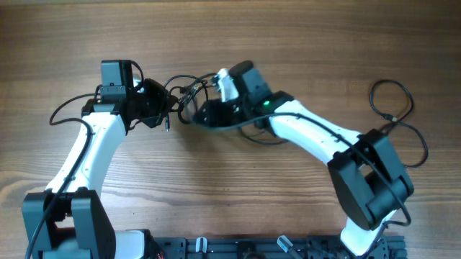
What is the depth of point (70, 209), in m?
0.458
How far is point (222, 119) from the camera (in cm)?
75.2
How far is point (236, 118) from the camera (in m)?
0.749
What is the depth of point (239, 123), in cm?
80.0
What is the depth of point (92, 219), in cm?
42.1
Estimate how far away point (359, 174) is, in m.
0.457
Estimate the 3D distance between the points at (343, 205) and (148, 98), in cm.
45.5
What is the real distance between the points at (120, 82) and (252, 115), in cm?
26.6
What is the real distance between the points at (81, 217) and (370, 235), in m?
0.458
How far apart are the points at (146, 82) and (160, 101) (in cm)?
5.6
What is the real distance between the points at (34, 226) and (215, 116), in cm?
43.4
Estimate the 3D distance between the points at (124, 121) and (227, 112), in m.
0.244
